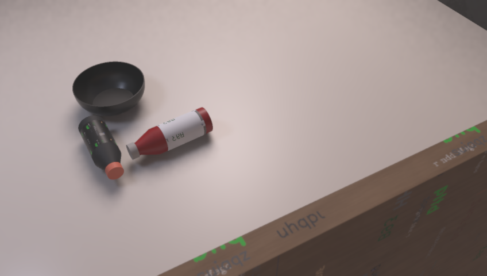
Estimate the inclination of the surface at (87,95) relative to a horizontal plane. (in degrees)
44°
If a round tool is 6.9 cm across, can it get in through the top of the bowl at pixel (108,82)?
yes
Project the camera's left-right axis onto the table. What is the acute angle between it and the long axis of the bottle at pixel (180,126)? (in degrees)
33°
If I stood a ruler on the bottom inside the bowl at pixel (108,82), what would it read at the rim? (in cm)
5.0 cm
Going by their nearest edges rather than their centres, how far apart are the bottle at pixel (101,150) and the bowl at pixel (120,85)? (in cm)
1.6 cm
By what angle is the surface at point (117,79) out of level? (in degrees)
47°
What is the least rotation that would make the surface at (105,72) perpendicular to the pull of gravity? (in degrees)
69°
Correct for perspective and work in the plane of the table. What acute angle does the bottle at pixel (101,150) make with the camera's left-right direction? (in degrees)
60°
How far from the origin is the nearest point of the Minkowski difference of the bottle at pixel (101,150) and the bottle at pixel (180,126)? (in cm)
1.3 cm
